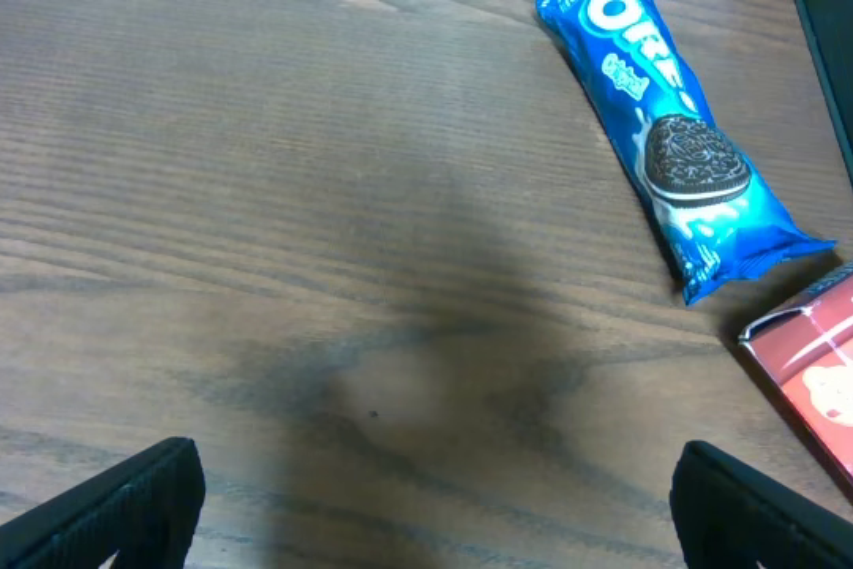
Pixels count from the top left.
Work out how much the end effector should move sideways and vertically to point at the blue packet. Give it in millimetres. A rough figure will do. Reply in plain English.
Jog 116 millimeters to the right and 5 millimeters up.
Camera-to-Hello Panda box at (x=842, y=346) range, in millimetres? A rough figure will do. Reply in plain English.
It's about 175 millimeters away.
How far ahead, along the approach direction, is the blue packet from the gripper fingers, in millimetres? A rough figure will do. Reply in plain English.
116 millimeters along the approach axis.
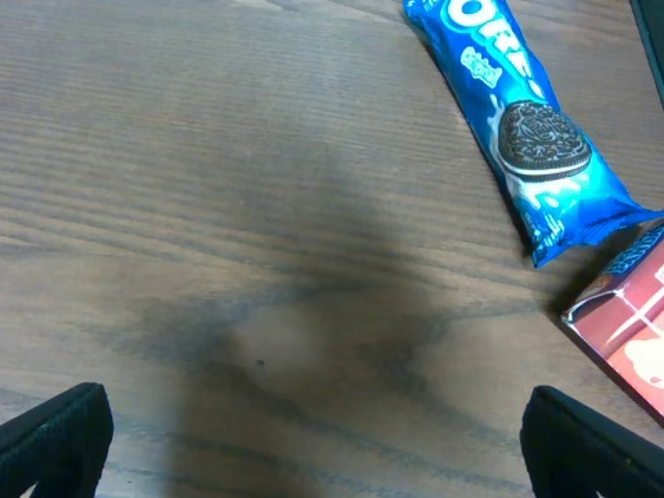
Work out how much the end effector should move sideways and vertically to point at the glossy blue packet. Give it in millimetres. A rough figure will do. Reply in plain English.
Jog 115 millimeters to the right and 5 millimeters up.
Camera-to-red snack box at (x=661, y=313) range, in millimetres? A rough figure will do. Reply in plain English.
It's about 175 millimeters away.
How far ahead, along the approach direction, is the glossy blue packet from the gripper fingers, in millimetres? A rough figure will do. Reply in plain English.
116 millimeters along the approach axis.
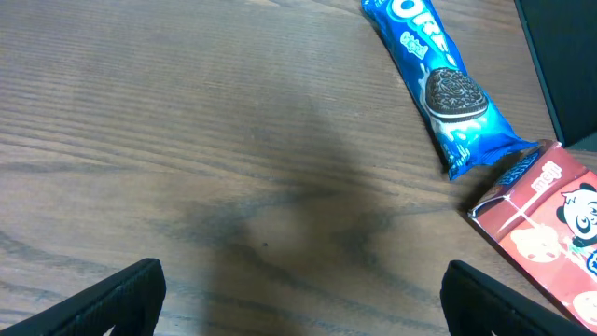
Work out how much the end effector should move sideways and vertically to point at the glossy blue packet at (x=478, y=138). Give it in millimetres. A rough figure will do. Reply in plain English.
Jog 117 millimeters to the right and 3 millimeters up.
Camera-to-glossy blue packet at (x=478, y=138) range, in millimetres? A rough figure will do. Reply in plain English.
It's about 197 millimeters away.
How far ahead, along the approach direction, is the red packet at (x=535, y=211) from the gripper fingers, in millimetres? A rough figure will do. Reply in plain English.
76 millimeters along the approach axis.
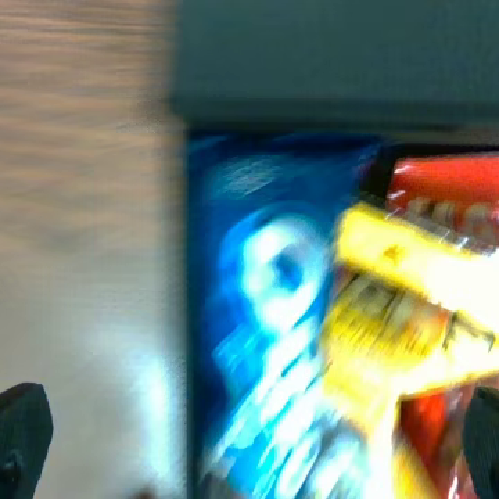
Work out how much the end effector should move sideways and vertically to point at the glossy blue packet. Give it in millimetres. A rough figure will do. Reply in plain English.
Jog 7 millimeters to the right and 29 millimeters up.
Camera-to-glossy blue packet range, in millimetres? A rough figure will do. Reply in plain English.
It's about 141 millimeters away.
